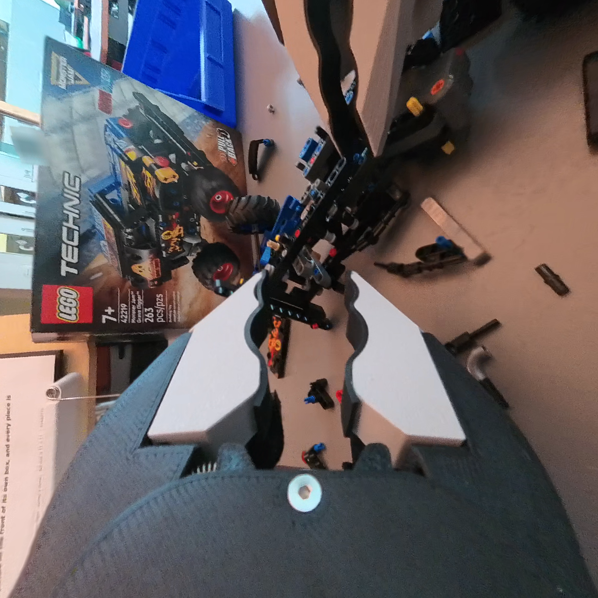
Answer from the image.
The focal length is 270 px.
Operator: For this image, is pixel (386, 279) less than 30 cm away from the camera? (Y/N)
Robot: Y
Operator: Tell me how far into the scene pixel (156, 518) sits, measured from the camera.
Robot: ~4.6 cm
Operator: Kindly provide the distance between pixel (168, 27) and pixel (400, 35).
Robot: ~50.1 cm
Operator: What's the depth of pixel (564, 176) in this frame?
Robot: ~12.5 cm
